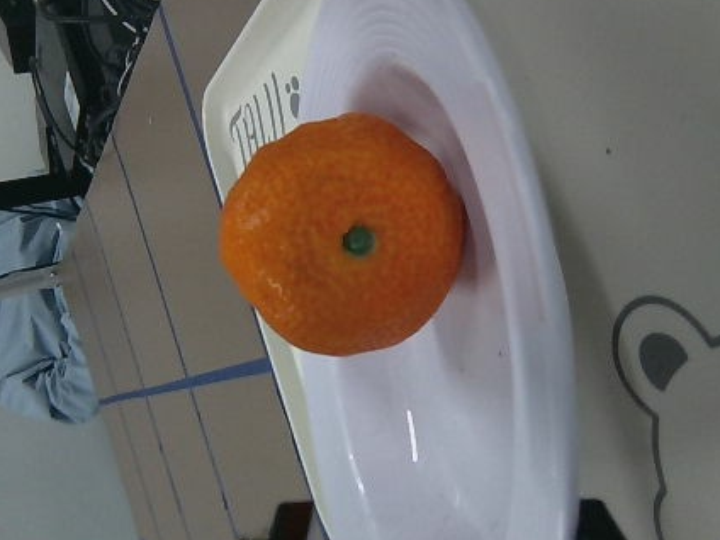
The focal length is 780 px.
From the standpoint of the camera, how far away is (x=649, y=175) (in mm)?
188

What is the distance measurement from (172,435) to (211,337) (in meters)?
0.281

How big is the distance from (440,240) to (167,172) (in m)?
0.400

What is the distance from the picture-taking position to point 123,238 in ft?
2.596

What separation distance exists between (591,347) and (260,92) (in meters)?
0.223

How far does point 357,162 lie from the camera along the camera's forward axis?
21.2cm

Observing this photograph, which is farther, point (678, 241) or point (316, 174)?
point (316, 174)

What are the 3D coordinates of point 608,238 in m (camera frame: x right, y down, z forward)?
(0.066, -0.008, 0.206)

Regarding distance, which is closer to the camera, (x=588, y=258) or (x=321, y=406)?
(x=588, y=258)

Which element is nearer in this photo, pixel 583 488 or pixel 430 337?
pixel 583 488

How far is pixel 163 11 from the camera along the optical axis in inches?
19.09

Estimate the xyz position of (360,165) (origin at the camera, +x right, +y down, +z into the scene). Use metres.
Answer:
(0.000, -0.028, 0.212)

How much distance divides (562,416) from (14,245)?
1956 mm

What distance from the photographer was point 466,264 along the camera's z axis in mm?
242

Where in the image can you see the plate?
[513,411]

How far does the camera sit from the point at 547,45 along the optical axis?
0.676 ft

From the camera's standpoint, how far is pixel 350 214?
210 mm

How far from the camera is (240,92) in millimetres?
405
